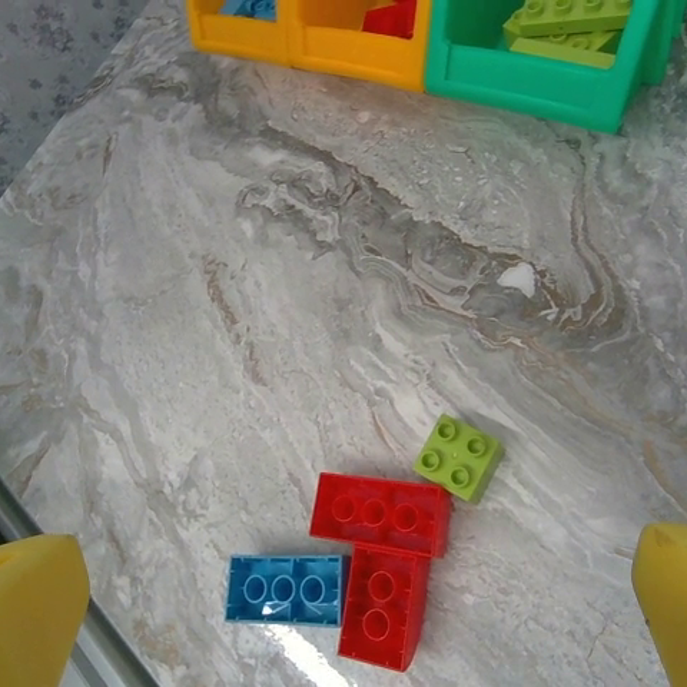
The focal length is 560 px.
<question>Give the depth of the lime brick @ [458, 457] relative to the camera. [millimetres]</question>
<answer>264</answer>
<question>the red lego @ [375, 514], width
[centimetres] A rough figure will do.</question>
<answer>3</answer>
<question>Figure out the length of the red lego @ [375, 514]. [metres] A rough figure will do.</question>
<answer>0.07</answer>
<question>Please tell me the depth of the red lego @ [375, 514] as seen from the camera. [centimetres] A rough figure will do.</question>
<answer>27</answer>
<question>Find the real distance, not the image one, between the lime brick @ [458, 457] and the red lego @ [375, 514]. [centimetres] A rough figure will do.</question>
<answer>5</answer>
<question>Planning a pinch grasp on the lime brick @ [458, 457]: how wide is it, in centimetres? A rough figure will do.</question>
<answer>3</answer>
